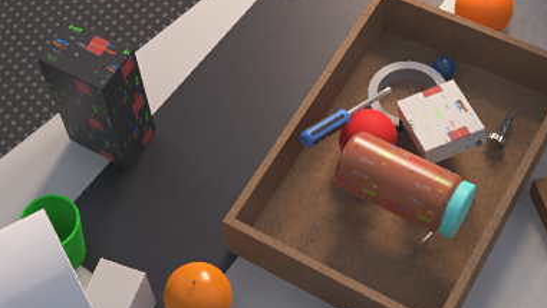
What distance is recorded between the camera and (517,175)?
3.841ft

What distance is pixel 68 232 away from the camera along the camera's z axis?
4.034 feet

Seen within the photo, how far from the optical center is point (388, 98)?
131.6 centimetres

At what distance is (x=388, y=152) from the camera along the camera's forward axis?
1151 millimetres

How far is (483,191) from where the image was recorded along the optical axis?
124.4 centimetres

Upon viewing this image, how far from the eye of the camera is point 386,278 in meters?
1.193

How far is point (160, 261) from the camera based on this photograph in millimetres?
1219
